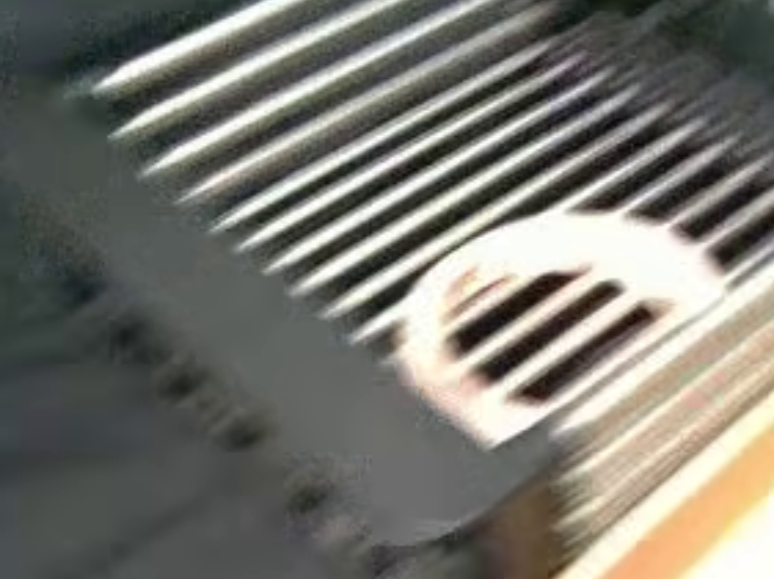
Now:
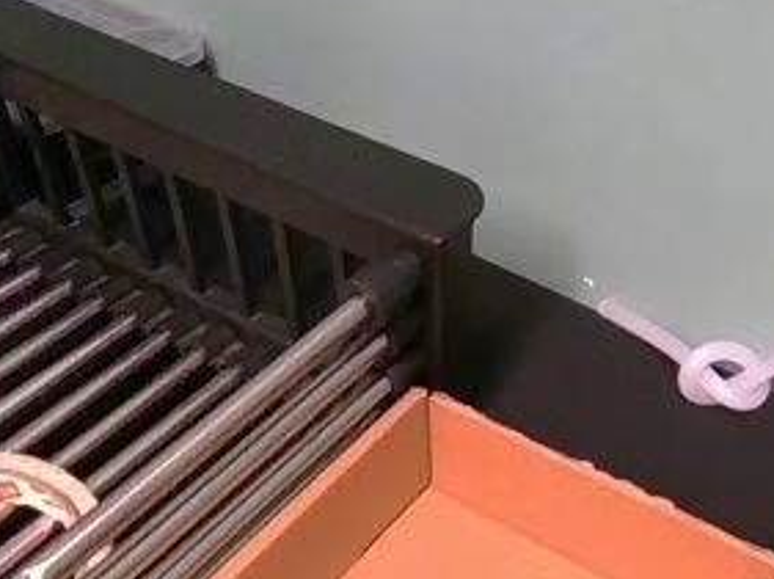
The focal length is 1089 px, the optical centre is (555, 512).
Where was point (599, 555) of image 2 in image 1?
out of view
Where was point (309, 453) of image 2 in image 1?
out of view
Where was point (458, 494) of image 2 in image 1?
out of view
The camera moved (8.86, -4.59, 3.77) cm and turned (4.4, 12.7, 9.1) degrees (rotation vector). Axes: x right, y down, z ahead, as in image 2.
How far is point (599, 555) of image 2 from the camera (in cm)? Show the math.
Same point in image 1: out of view, so can't triangulate
Depth ≈ 32.0 cm
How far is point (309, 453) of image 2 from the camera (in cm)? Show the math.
Same point in image 1: out of view, so can't triangulate
Depth ≈ 29.2 cm
